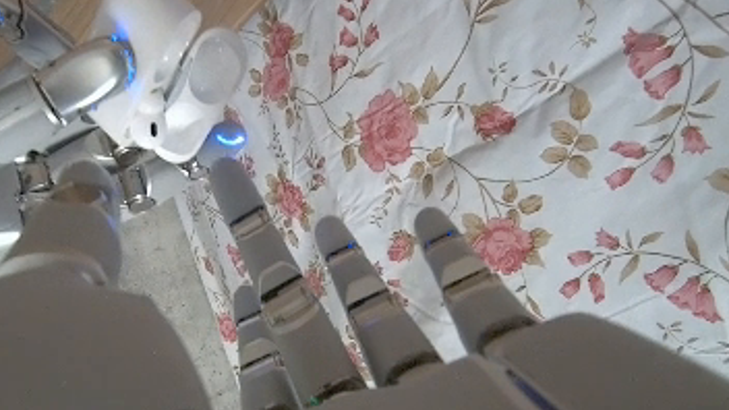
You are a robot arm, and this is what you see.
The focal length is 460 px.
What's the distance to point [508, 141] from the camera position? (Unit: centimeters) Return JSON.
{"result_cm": 50.4}
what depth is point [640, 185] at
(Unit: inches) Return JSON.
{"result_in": 17.6}
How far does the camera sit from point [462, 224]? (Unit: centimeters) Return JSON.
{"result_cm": 53.6}
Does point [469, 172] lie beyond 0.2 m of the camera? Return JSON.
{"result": true}
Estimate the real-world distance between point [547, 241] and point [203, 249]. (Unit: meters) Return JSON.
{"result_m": 0.573}
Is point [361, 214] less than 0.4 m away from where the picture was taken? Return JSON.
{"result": false}
